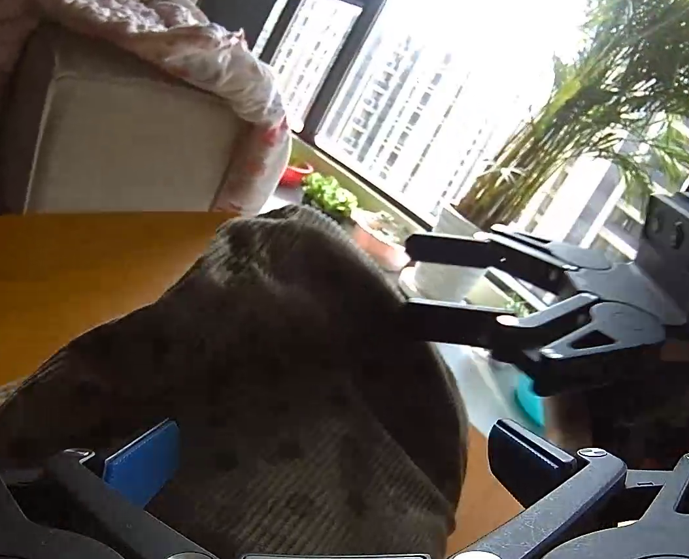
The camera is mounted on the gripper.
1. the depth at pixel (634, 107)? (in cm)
about 150.5 cm
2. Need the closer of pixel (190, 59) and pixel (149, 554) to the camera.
pixel (149, 554)
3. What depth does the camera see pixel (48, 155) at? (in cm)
about 38.3 cm
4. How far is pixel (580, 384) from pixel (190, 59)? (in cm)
about 40.4 cm
